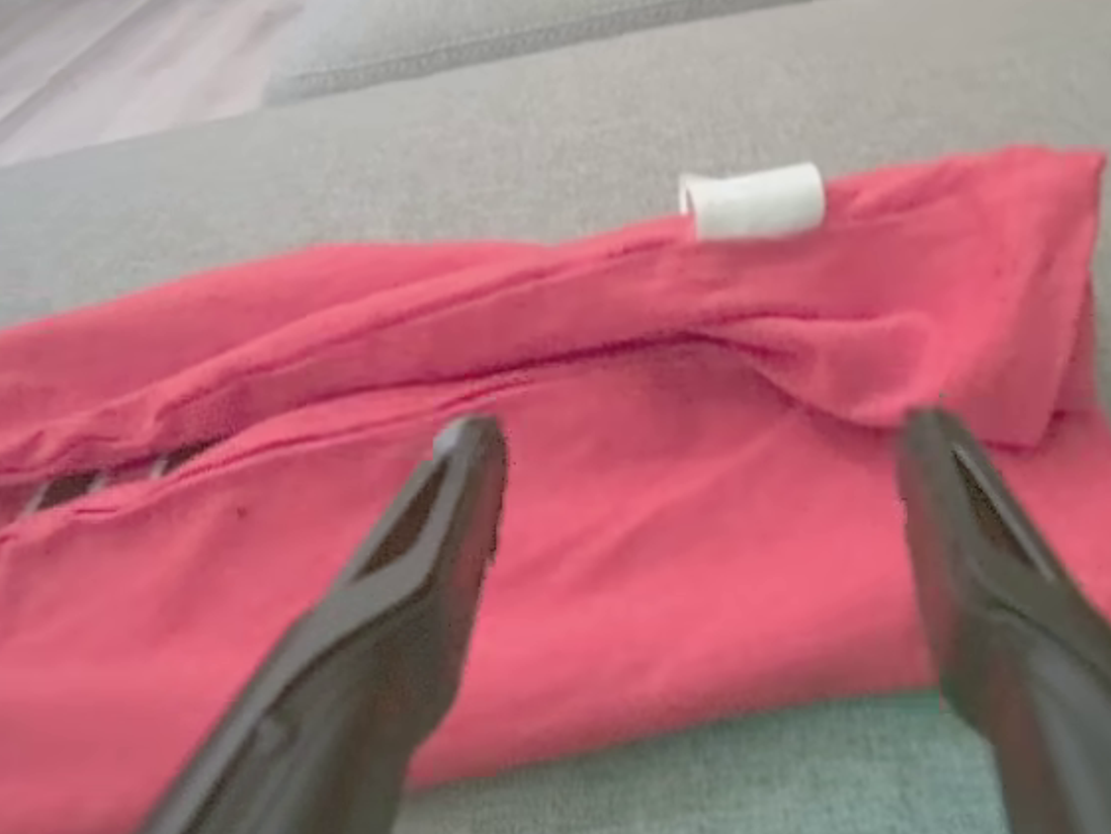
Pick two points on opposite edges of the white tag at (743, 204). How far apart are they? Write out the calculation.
Physical size ≈ 2.7 cm
Opposite edges: (679, 210), (824, 197)
Apparent size = sqrt((824 - 679)^2 + (210 - 197)^2) = 146 px
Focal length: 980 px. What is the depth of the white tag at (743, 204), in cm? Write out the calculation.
Depth = focal length * physical size / apparent size = 980 * 2.7 / 146 = 18.1 cm
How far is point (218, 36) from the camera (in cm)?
190.8
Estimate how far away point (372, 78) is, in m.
0.58
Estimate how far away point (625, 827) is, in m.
0.14
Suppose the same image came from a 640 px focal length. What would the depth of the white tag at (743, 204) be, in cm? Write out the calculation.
Depth = focal length * physical size / apparent size = 640 * 2.7 / 146 = 11.8 cm
